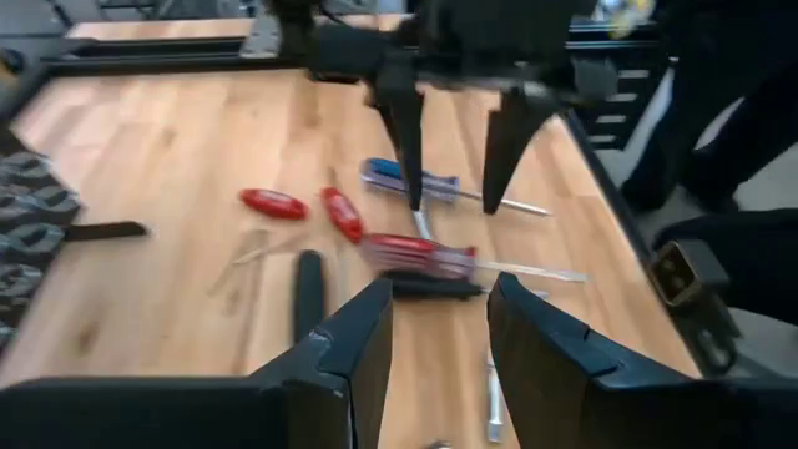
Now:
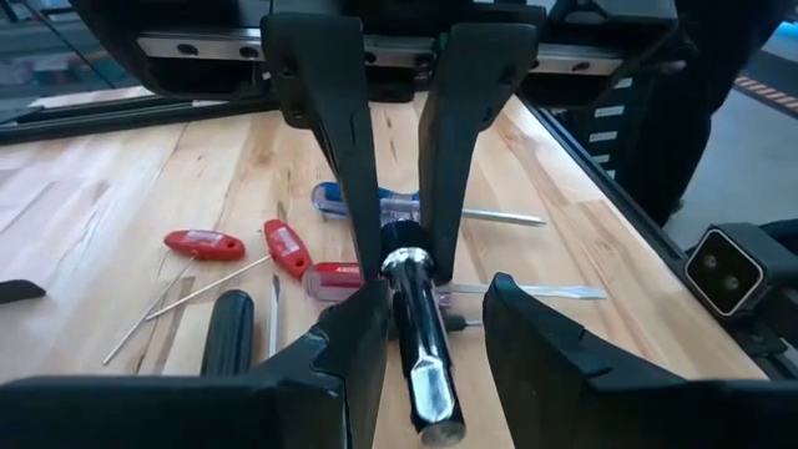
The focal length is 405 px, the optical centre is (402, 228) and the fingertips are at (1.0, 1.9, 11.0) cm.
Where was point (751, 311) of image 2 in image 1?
[688, 304]
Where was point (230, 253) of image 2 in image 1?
[297, 214]
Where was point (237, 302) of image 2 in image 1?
[311, 260]
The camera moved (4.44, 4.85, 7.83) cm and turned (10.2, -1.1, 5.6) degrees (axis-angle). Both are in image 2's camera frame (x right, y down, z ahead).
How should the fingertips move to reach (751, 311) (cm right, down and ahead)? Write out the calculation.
In image 1: (688, 304)
Lens distortion: small
Corrected for the turn = (688, 304) rotated by (-10.2, 1.1, -5.6) degrees = (723, 352)
Shift in y = 352 - 311 = 41 px
Pixels from centre = 352 - 228 = 124 px
Depth = (focal length · move down - pixels from centre · move ahead) / shift = (405 · 4.85 - 124 · 7.83) / 41 = (1964.25 - 970.92) / 41 = 993.33 / 41 = 24.2 cm
Right of the camera ≈ 21.2 cm
Down from the camera ≈ 5.0 cm
From the fingertips = (right, down, depth) - fingertips = (21.2, 5.0, 24.2) - (1.0, 1.9, 11.0) = (20.2, 3.1, 13.2) cm
Between the fingers? no
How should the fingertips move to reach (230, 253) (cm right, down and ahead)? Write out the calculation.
In image 1: (297, 214)
Lens distortion: small
Corrected for the turn = (297, 214) rotated by (-10.2, 1.1, -5.6) degrees = (307, 296)
Shift in x = 307 - 230 = 77 px
Pixels from centre = 307 - 402 = -95 px
Depth = (focal length · move right - pixels from centre · move ahead) / shift = (405 · 4.44 - (-95) · 7.83) / 77 = (1798.2 - (-743.85)) / 77 = 2542.05 / 77 = 33.0 cm
Right of the camera = (x - centre x) · depth / focal length = (230 - 402) · 33.0 / 405 = -14.0 cm
Down from the camera = (y - centre y) · depth / focal length = (253 - 228) · 33.0 / 405 = 2.0 cm
From the fingertips = (right, down, depth) - fingertips = (-14.0, 2.0, 33.0) - (1.0, 1.9, 11.0) = (-15.0, 0.1, 22.0) cm
Between the fingers? no
